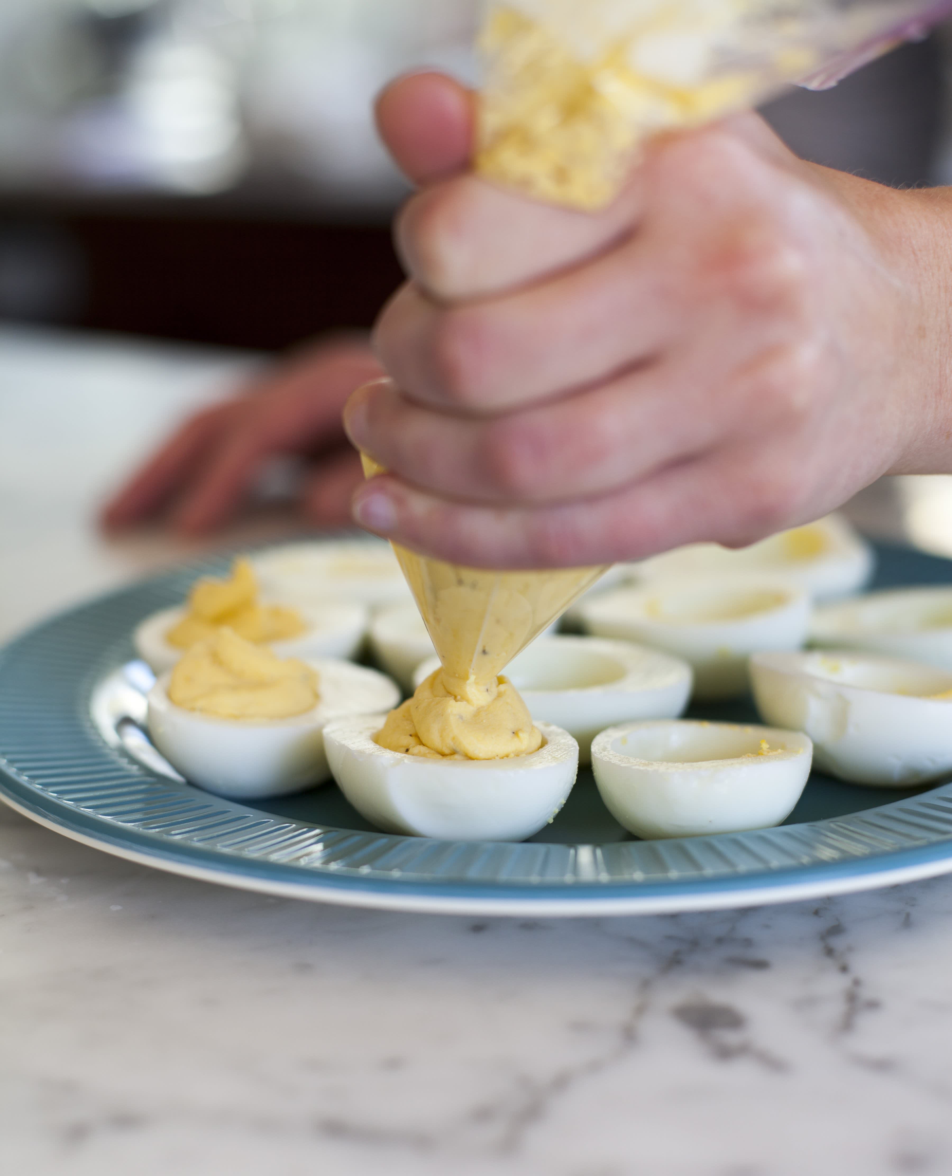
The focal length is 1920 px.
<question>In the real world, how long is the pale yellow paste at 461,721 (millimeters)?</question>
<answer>28 millimeters, roughly.</answer>
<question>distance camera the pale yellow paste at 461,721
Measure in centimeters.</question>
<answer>Around 35.9 centimeters.</answer>
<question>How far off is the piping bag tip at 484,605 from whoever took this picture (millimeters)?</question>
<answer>About 340 millimeters from the camera.</answer>
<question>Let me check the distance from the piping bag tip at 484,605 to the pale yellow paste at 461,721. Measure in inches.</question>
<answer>About 1.2 inches apart.</answer>
